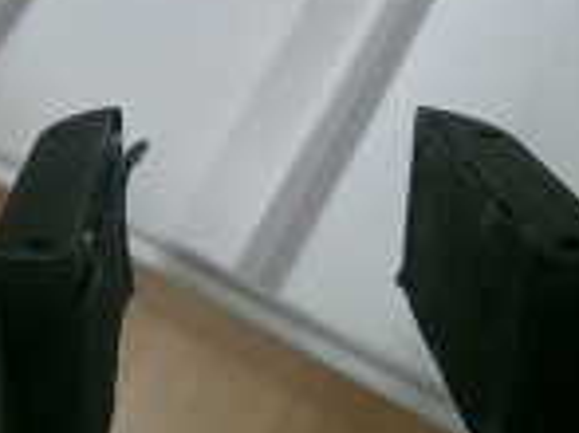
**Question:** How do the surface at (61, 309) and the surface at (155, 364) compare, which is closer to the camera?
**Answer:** the surface at (61, 309)

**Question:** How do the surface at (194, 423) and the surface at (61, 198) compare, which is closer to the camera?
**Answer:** the surface at (61, 198)

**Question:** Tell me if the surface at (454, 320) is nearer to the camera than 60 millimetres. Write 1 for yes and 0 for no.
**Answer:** 0

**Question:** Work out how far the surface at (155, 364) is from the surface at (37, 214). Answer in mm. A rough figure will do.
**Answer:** 185 millimetres

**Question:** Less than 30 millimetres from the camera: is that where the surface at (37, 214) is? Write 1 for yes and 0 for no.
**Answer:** 0

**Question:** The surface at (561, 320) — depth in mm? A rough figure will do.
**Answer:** 78 millimetres

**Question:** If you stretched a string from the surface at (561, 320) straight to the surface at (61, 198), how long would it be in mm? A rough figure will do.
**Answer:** 46 millimetres

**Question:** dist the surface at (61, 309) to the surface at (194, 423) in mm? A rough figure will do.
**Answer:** 188 millimetres

